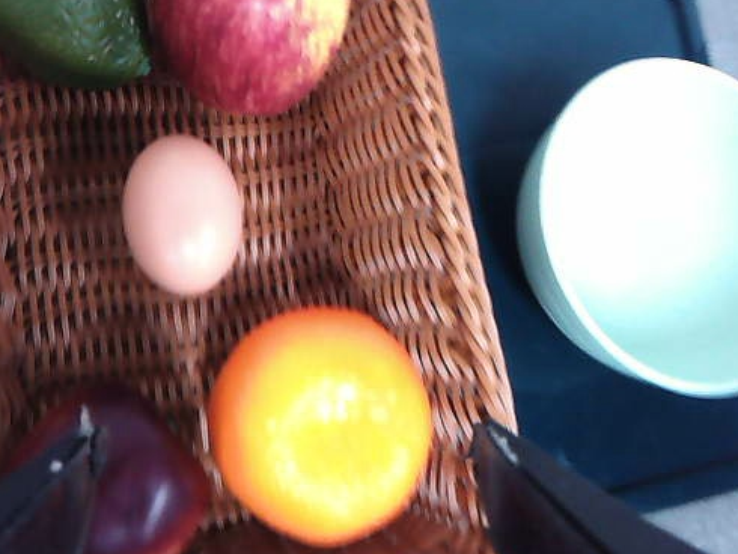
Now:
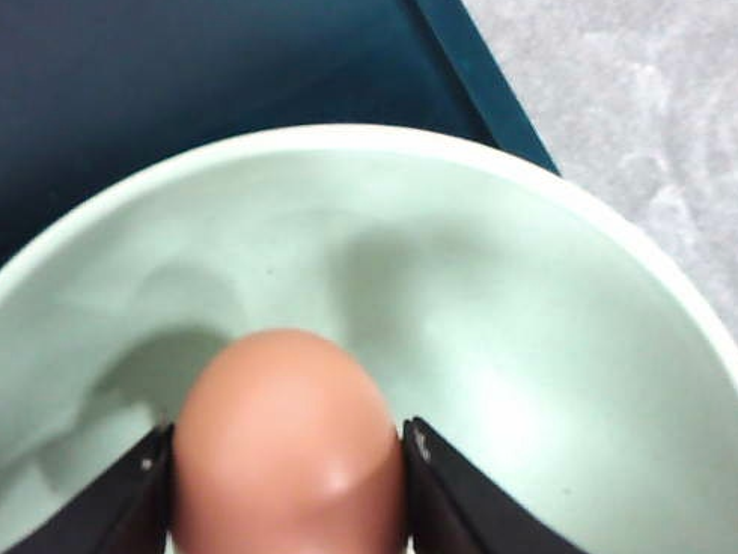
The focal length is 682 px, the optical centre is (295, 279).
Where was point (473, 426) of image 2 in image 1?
[680, 246]
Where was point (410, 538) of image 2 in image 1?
on the gripper
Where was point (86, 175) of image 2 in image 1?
[555, 80]
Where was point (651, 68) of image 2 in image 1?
out of view
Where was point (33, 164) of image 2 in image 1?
[537, 67]
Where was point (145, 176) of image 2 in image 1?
[671, 63]
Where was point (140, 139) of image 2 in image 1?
[579, 76]
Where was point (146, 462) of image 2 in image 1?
on the gripper
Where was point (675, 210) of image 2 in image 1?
out of view
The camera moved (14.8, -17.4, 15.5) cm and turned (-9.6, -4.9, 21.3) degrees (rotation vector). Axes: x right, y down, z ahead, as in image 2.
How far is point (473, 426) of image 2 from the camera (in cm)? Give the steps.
In image 1: (680, 246)
Lens distortion: small
Without the rotation = (680, 246) rotated by (9.6, 4.9, -21.3) degrees = (713, -37)
Shift in y = -37 − 426 = -463 px
Pixels from centre = -37 − 279 = -316 px
Depth = (focal length × move down − pixels from centre × move ahead) ÷ shift = (682 × (-17.4) − (-316) × 15.5) ÷ (-463) = (-11866.8 − (-4898)) ÷ (-463) = -6968.8 ÷ (-463) = 15.1 cm
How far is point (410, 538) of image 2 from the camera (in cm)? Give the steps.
In image 1: it moves with the camera, so can't triangulate
Depth ≈ 11.6 cm
